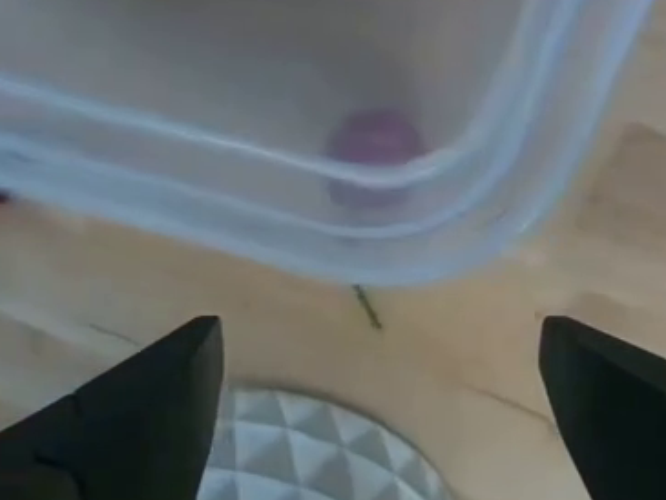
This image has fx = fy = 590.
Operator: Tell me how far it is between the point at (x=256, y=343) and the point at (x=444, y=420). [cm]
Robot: They're about 6.3 centimeters apart.
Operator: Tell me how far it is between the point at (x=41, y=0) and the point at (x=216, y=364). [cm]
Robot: They're about 10.4 centimeters apart.
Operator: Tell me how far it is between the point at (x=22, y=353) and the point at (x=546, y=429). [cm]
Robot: They're about 17.9 centimeters apart.
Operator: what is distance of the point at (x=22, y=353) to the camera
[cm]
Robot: Close to 21.4 centimeters.
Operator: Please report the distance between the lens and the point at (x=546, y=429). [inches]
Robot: I'd say 7.0 inches.
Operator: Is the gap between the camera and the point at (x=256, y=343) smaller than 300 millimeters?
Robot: Yes
